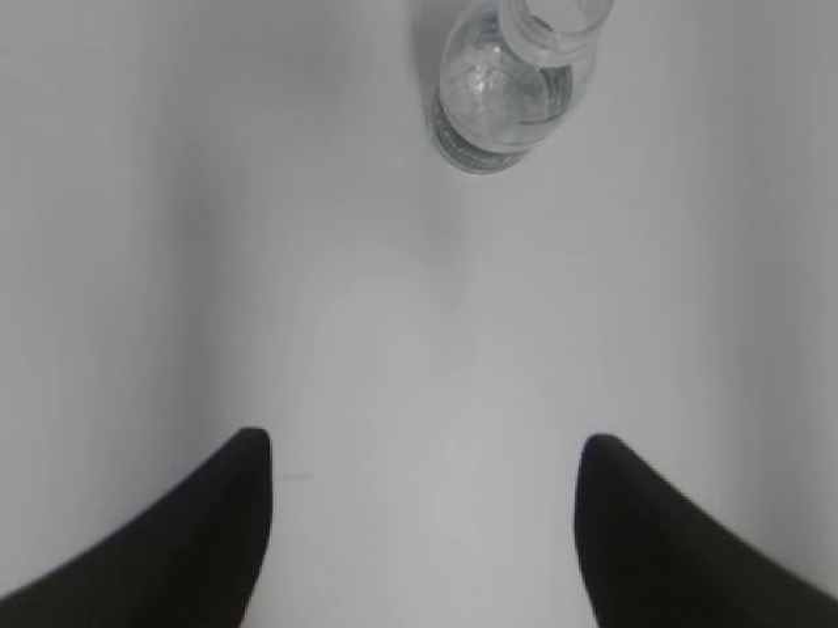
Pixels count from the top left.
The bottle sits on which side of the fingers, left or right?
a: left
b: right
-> b
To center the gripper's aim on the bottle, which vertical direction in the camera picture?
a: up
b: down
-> a
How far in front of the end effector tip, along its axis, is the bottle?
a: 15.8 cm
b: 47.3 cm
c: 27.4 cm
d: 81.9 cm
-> a
